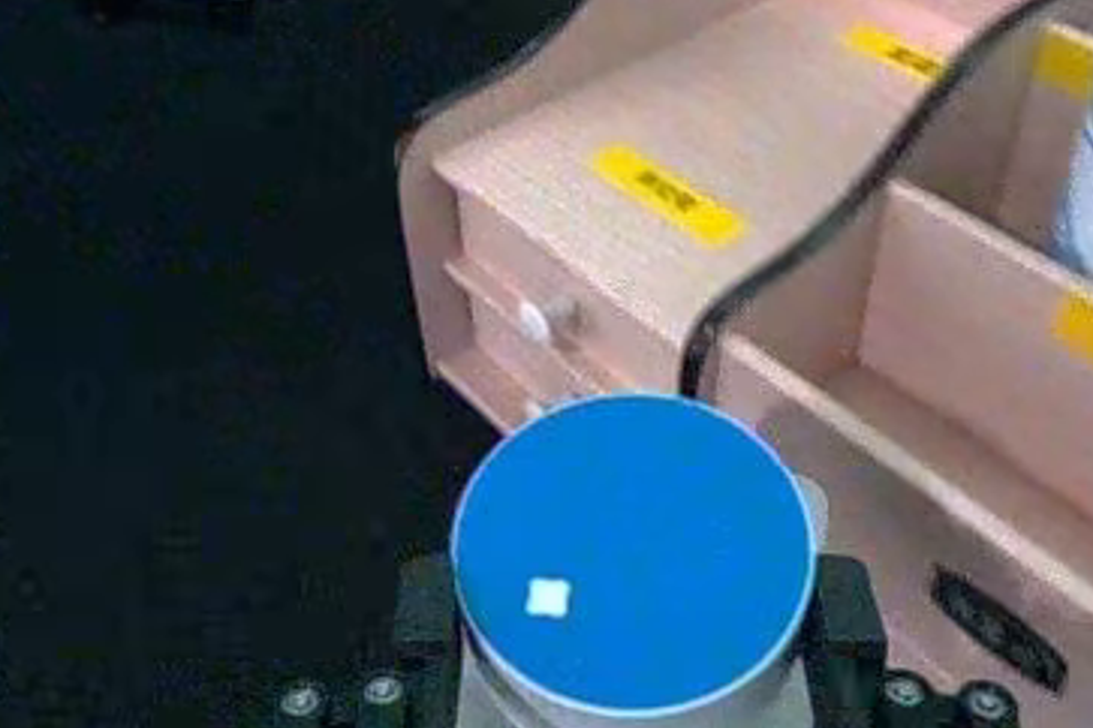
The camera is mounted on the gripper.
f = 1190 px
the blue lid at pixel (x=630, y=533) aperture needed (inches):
1.7
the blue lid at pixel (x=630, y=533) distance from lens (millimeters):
147
